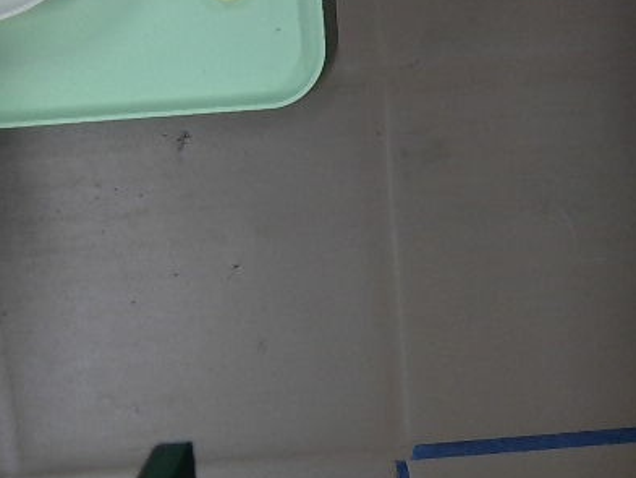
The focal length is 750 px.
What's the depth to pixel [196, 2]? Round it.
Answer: 0.43 m, roughly.
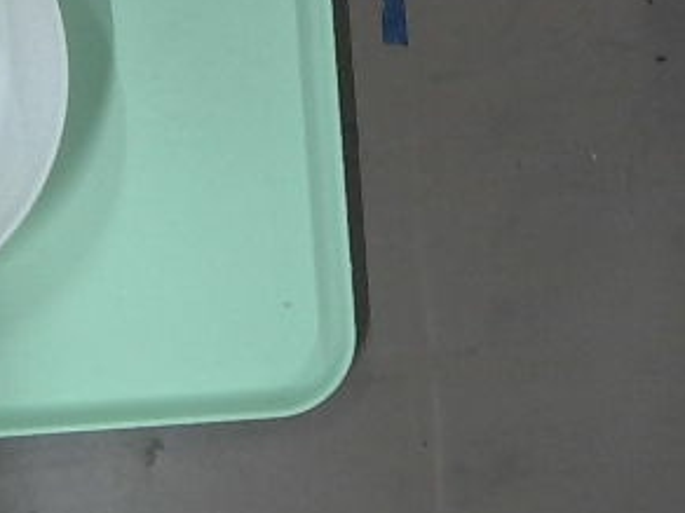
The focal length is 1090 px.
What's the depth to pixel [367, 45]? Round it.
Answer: 0.45 m, roughly.
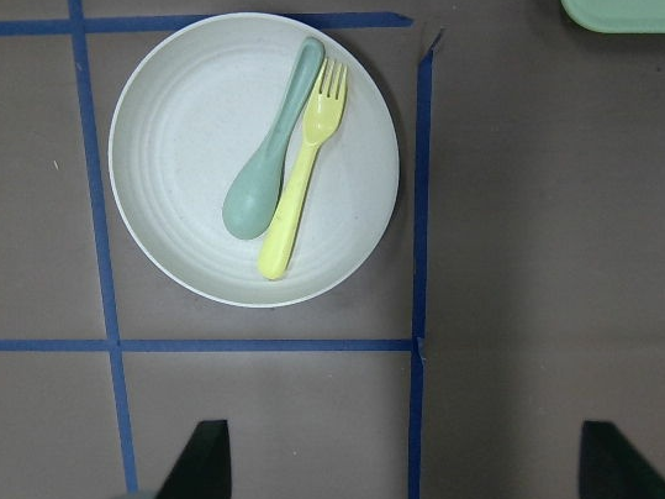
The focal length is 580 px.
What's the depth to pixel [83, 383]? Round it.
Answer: 0.48 m, roughly.
